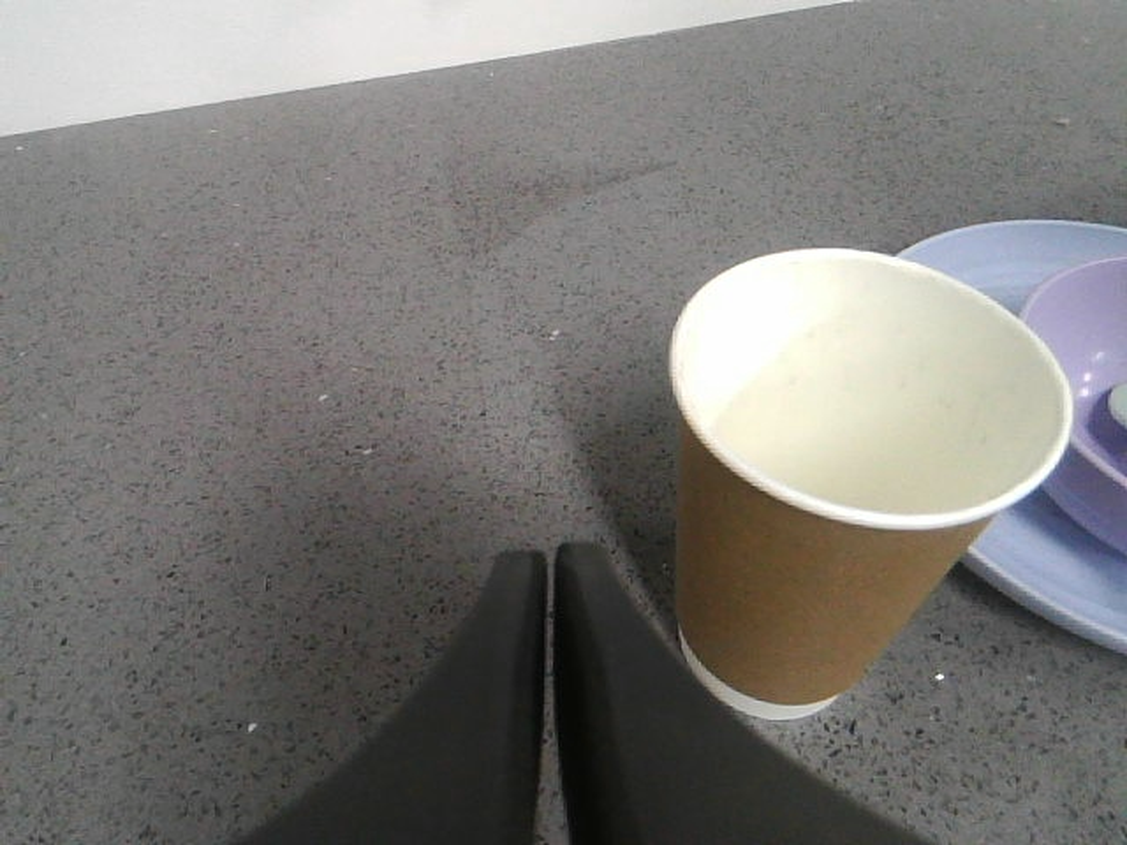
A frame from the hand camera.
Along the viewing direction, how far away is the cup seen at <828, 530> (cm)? The camera is 18.1 cm from the cup seen at <828, 530>.
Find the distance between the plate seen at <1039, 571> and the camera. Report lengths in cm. Roughly 30.0 cm from the viewpoint.
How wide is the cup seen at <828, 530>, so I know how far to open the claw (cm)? Around 8.2 cm across.
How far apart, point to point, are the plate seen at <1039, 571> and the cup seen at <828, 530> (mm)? ~166 mm
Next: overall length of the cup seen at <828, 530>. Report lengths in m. close to 0.118 m
